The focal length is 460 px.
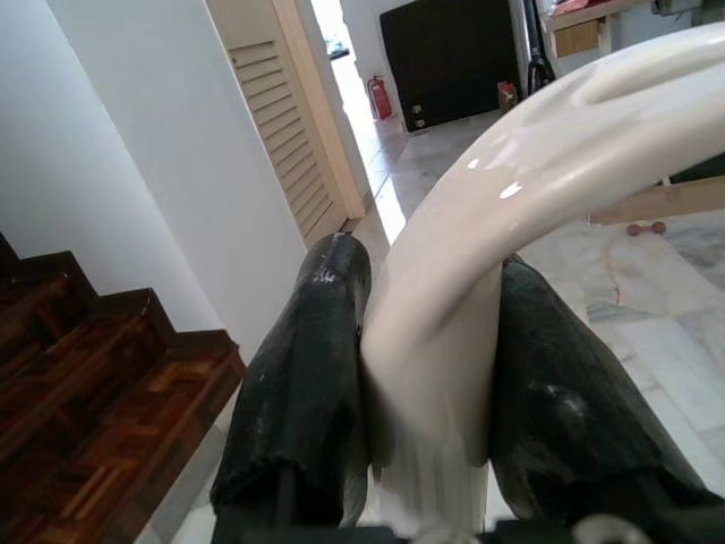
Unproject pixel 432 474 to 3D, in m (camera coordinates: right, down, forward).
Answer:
(0.011, 0.031, 0.068)

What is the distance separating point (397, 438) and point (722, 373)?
117.1 cm

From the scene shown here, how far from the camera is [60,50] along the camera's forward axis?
0.96 metres

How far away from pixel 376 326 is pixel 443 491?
31 millimetres

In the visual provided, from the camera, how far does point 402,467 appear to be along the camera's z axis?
0.07 metres

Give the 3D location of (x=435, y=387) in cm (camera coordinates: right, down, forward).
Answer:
(1.0, 1.6, 6.0)

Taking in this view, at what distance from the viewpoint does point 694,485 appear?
62mm

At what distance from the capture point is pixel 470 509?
0.248ft

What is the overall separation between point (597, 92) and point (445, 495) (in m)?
0.06

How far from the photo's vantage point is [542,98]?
6.6 cm

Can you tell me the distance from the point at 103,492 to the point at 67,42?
0.93 meters

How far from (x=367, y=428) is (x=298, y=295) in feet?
0.07

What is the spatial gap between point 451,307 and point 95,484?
1161mm

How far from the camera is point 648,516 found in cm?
6.1

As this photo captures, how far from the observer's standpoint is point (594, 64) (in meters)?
0.07

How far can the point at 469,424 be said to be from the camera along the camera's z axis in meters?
0.07

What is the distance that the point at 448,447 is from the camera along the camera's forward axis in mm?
65

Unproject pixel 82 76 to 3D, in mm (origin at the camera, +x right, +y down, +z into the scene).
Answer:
(-596, -404, 980)
